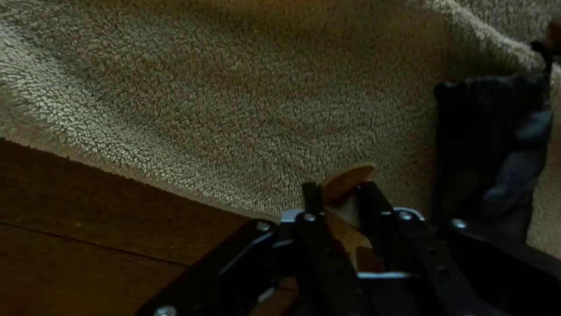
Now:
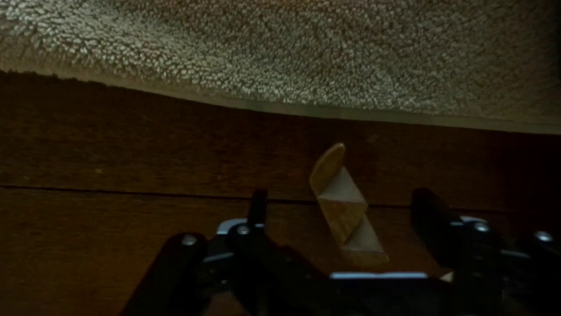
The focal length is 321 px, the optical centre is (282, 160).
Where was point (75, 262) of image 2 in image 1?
[37, 290]
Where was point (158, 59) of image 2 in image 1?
[147, 163]
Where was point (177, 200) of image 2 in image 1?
[133, 257]
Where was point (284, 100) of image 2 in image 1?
[232, 205]
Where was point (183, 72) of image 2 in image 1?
[162, 174]
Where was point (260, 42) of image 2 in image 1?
[224, 162]
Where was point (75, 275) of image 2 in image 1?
[33, 300]
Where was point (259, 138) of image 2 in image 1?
[208, 224]
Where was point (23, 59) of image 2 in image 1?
[48, 145]
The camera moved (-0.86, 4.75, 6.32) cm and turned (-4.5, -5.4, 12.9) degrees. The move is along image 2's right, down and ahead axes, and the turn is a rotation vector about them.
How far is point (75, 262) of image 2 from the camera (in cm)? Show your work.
Match in image 1: (37, 290)
Lens distortion: small
With the camera's turn undone = (37, 290) rotated by (4.5, 5.4, -12.9) degrees = (117, 298)
Shift in x = 117 − 75 = 42 px
Pixels from centre = 117 − 282 = -165 px
Depth = (focal length × move right − pixels from centre × move ahead) ÷ shift = (321 × (-0.86) − (-165) × 6.32) ÷ 42 = (-276.06 − (-1042.8)) ÷ 42 = 766.74 ÷ 42 = 18.3 cm
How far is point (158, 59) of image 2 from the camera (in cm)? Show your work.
Match in image 1: (147, 163)
Lens distortion: small
With the camera's turn undone = (147, 163) rotated by (4.5, 5.4, -12.9) degrees = (182, 164)
Shift in y = 164 − 59 = 105 px
Pixels from centre = 164 − 160 = 4 px
Depth = (focal length × move down − pixels from centre × move ahead) ÷ shift = (321 × 4.75 − 4 × 6.32) ÷ 105 = (1524.75 − 25.28) ÷ 105 = 1499.47 ÷ 105 = 14.3 cm
